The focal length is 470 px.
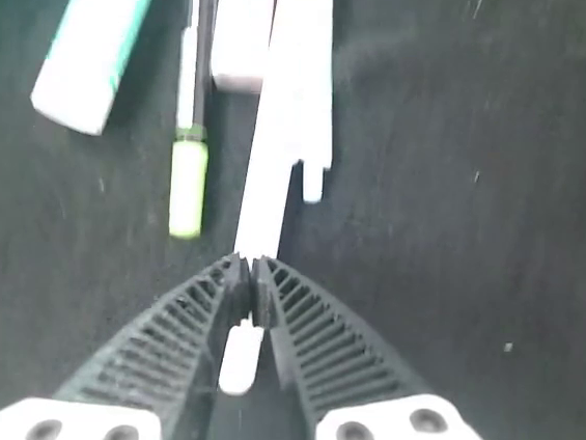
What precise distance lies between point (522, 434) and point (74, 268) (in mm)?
146

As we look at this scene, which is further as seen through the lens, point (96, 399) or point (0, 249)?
point (0, 249)

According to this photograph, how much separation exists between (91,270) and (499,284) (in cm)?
12.7

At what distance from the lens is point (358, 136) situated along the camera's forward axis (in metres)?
0.152

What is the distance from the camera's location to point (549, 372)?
0.148 meters

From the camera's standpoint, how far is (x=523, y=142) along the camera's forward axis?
15.2cm

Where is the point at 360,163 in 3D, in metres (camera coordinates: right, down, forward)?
(0.022, -0.018, 0.151)

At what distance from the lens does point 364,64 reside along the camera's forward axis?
0.502 ft

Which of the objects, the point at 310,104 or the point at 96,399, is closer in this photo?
the point at 96,399

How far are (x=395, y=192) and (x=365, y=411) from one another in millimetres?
86

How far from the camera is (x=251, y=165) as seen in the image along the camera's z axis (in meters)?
0.145

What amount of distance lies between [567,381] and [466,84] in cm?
9.7

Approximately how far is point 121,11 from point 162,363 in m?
0.109

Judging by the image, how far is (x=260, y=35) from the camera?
0.140 m

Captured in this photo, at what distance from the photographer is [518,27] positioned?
153mm

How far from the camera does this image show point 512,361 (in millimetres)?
148

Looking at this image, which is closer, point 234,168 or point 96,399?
point 96,399

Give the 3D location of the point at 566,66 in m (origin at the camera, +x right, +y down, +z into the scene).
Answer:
(0.088, -0.049, 0.153)

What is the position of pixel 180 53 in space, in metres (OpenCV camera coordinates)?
(-0.037, -0.055, 0.152)

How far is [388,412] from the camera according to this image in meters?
0.078

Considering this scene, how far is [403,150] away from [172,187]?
74mm
